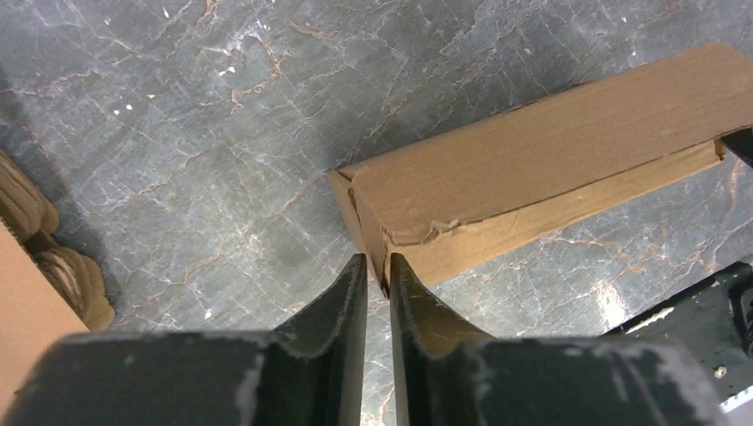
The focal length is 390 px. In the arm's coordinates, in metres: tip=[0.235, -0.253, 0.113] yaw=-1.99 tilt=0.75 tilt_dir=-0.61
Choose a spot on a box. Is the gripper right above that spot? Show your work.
Box: at (461, 195)
Going straight down, the gripper lands at: (354, 222)
Gap right in the image ≈ 0.033 m
Gap up in the image ≈ 0.026 m
Image right, in the arm's axes = (cos(yaw), sin(yaw)) = (cos(-1.99), sin(-1.99)) = (-0.407, -0.913)
Image up, in the arm's axes = (-sin(yaw), cos(yaw)) = (0.913, -0.407)
Move = gap right · image right + gap up · image up = 0.033 · (-0.407, -0.913) + 0.026 · (0.913, -0.407) = (0.010, -0.041) m
New position = tip + move = (0.235, -0.253) + (0.010, -0.041) = (0.245, -0.294) m
Distance to move = √(0.010² + (-0.041)²) = 0.042 m
Lined up (within 0.02 m)? 0.042 ≥ 0.02, so no
